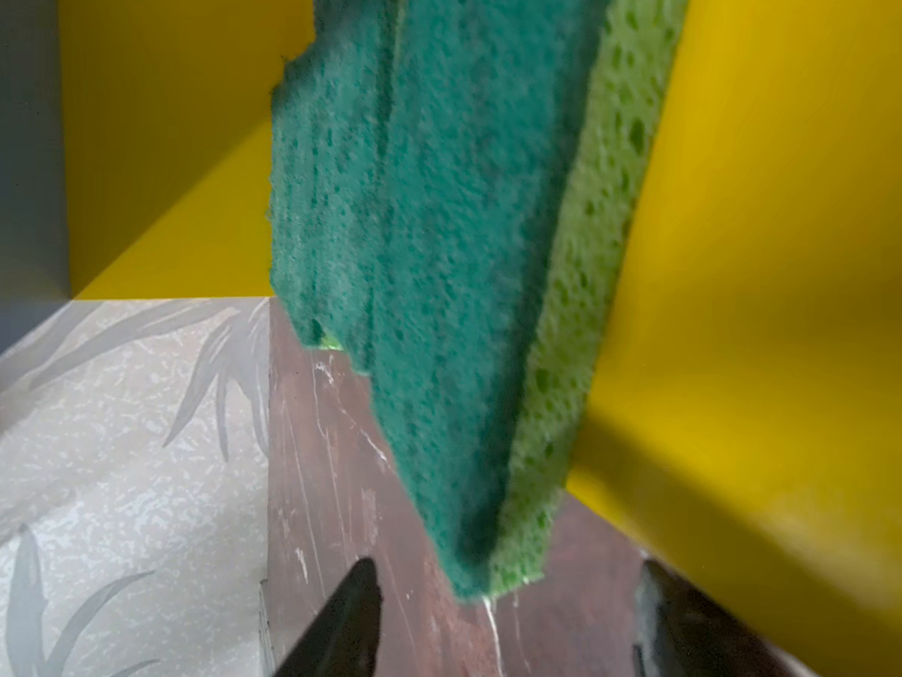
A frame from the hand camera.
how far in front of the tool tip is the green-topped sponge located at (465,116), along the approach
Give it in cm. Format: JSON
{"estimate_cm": 3.0}
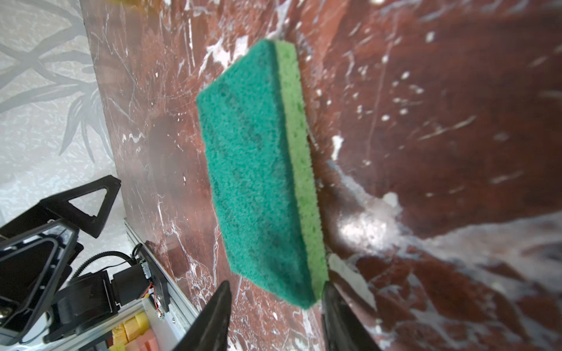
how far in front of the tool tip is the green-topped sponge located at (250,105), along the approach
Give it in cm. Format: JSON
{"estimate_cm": 3.4}
